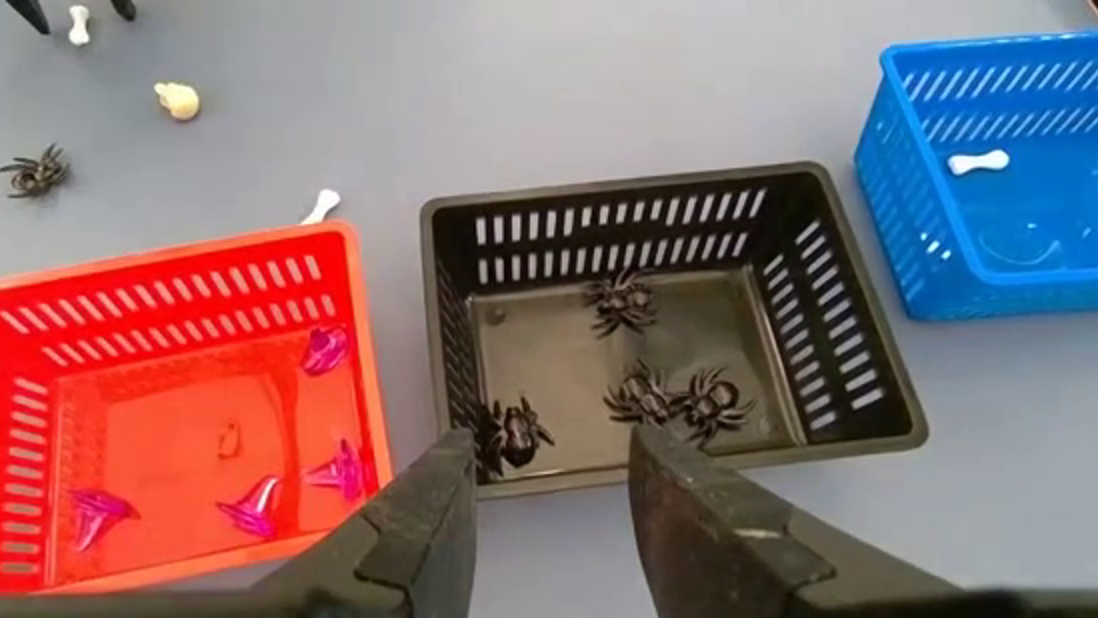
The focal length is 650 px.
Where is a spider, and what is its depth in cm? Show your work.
Location: (37, 169)
Endpoints: (10, 183), (66, 162)
Apparent span = √((66 - 10)² + (183 - 162)²) = 60 px
Real span ≈ 2.8 cm
Distance from the camera = focal length · real span / apparent span = 650 · 2.8 / 60 = 30.3 cm
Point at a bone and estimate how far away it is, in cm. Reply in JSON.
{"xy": [321, 207], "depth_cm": 30.0}
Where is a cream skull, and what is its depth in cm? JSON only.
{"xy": [175, 97], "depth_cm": 31.8}
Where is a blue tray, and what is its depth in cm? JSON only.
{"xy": [911, 121], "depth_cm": 24.9}
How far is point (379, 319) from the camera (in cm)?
28.2
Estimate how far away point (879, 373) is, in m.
0.219
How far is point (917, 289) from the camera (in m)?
0.265
